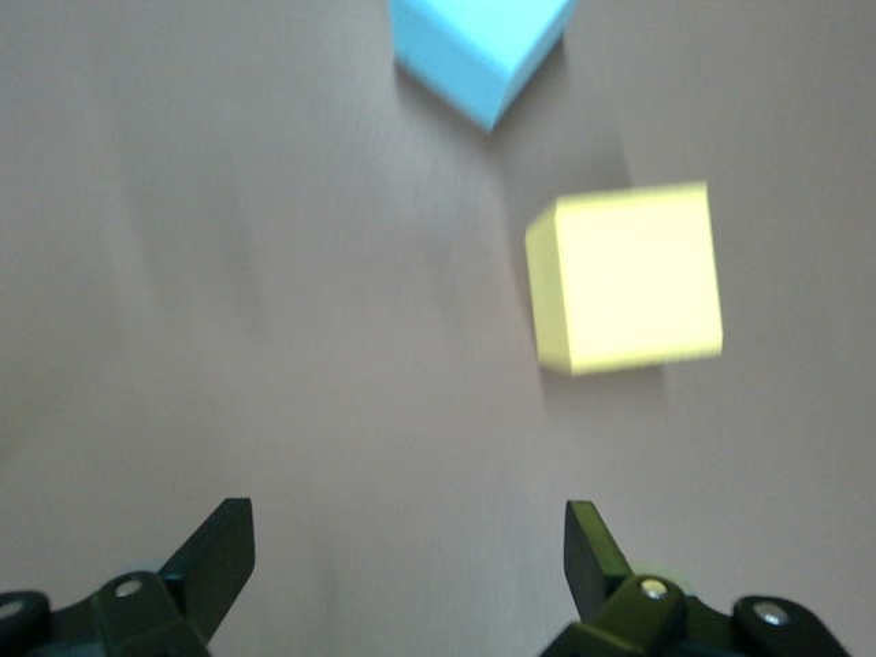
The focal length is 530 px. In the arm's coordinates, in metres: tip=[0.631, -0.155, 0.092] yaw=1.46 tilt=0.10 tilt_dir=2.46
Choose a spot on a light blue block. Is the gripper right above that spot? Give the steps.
Light blue block: at (472, 51)
Spot straight below the gripper: (411, 459)
Error right in the picture ≈ 0.028 m
Error up in the picture ≈ 0.174 m
Picture right, in the arm's axes = (cos(yaw), sin(yaw)) = (cos(1.46), sin(1.46)) = (0.111, 0.994)
Picture up, in the arm's axes = (-sin(yaw), cos(yaw)) = (-0.994, 0.111)
Move = error right × picture right + error up × picture up = 0.028 × (0.111, 0.994) + 0.174 × (-0.994, 0.111) = (-0.170, 0.047) m
Goal = tip + move = (0.631, -0.155) + (-0.170, 0.047) = (0.461, -0.108) m
Distance to move = √((-0.170)² + 0.047²) = 0.176 m
Lined up (within 0.02 m)? 0.176 ≥ 0.02, so no
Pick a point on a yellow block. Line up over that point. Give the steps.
Yellow block: at (622, 260)
Spot straight below the gripper: (411, 459)
Error right in the picture ≈ 0.085 m
Error up in the picture ≈ 0.089 m
Picture right, in the arm's axes = (cos(yaw), sin(yaw)) = (cos(1.46), sin(1.46)) = (0.111, 0.994)
Picture up, in the arm's axes = (-sin(yaw), cos(yaw)) = (-0.994, 0.111)
Move = error right × picture right + error up × picture up = 0.085 × (0.111, 0.994) + 0.089 × (-0.994, 0.111) = (-0.079, 0.094) m
Goal = tip + move = (0.631, -0.155) + (-0.079, 0.094) = (0.552, -0.061) m
Distance to move = √((-0.079)² + 0.094²) = 0.123 m
Lined up before the move (within 0.02 m)? 0.123 ≥ 0.02, so no
